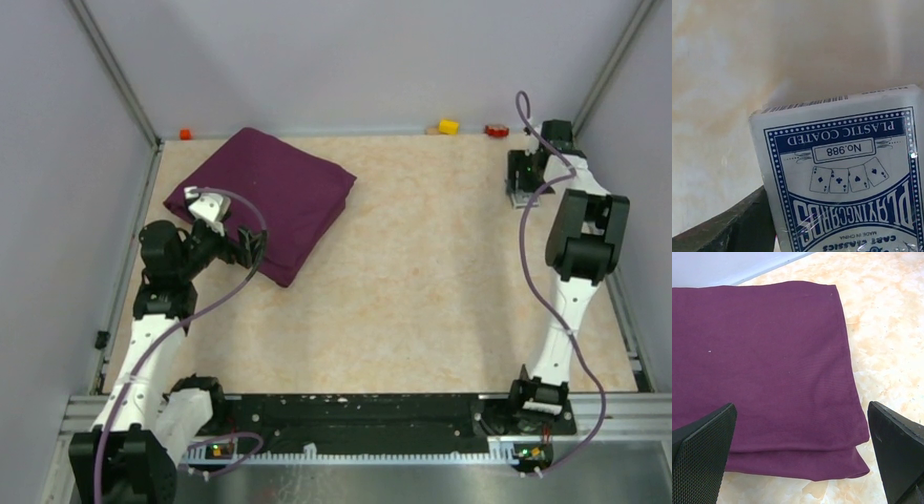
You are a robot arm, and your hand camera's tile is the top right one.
Q1. What's the camera's distance to the card packet at x=845, y=149 (cm)? Answer in JSON.
A1. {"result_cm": 11.9}

Q2. What's the extra depth of the surface at x=685, y=206 beyond the surface at x=795, y=240 (cm)? Answer in JSON.
A2. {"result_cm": 3.5}

Q3. I need to know which is nearer the camera, the surface at x=693, y=208 or the surface at x=918, y=128. Answer in JSON.
A3. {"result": "surface at x=918, y=128"}

Q4. How far from the camera would you say the surface at x=704, y=149 is (cm)? Answer in JSON.
A4. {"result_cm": 15.5}

Q5. depth of the surface at x=688, y=22
[cm] Answer in JSON.
A5. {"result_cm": 14.4}

Q6. Would you say the surface at x=881, y=40 sits under 31 centimeters away from the camera? Answer in JSON.
A6. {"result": true}

